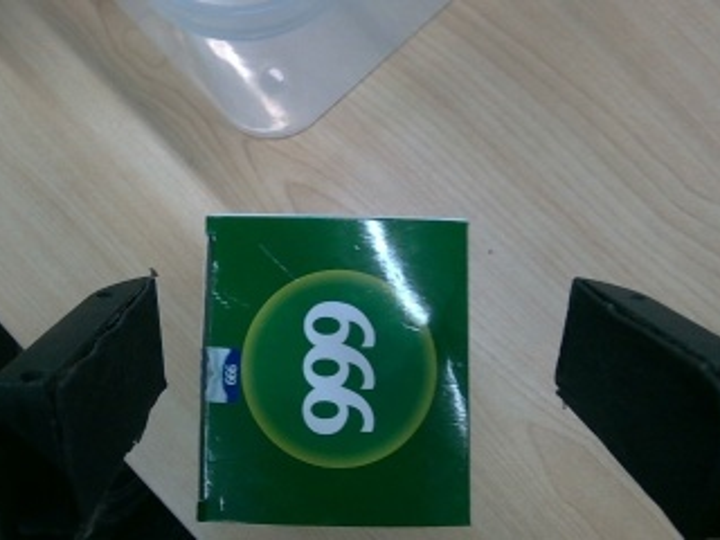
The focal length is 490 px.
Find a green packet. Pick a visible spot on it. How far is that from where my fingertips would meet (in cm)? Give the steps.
Where the fingertips would meet: at (355, 298), depth ≈ 11.2 cm
Green packet: at (336, 397), depth ≈ 13.6 cm
Ahead = object depth − fingertip depth = 13.6 − 11.2 = 2.4 cm
Right of the fingertips ≈ -0.3 cm
Down from the fingertips ≈ 2.9 cm
Distance = √(ahead² + right² + down²) = √(2.4² + (-0.3)² + 2.9²) = 3.8 cm
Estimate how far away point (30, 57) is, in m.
0.23
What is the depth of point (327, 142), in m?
0.22
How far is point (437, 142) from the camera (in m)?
0.22
